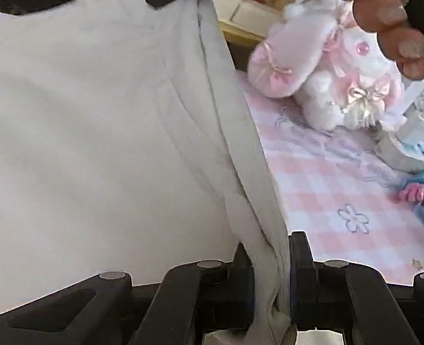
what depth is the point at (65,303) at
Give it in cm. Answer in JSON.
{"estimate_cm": 8.5}

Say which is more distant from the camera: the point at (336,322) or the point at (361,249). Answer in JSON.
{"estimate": "point at (361,249)"}

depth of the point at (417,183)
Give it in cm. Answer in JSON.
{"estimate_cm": 55.1}

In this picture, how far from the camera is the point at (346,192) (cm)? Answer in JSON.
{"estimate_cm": 50.9}

